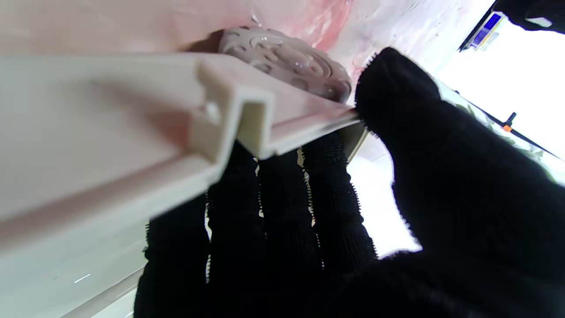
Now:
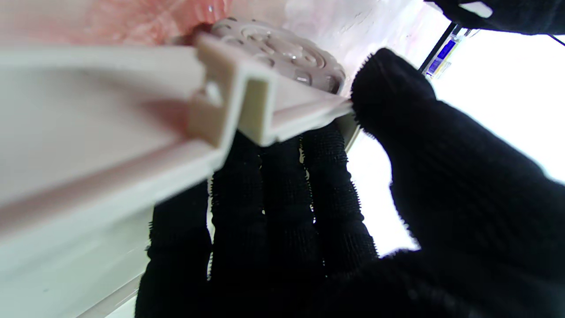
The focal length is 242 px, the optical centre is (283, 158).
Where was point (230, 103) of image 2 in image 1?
moved
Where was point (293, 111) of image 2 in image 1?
moved
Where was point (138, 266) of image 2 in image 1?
hidden
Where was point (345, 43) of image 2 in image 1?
[407, 21]
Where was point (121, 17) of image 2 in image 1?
[308, 17]
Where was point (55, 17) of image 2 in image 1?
[288, 20]
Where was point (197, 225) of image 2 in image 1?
on the gripper
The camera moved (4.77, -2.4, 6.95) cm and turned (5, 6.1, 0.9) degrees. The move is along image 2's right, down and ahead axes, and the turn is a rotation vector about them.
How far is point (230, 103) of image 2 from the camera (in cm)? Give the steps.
In image 1: it moved, so can't triangulate
Estimated depth ≈ 6.0 cm
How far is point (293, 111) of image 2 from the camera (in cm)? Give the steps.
In image 1: it moved, so can't triangulate
Estimated depth ≈ 7.6 cm
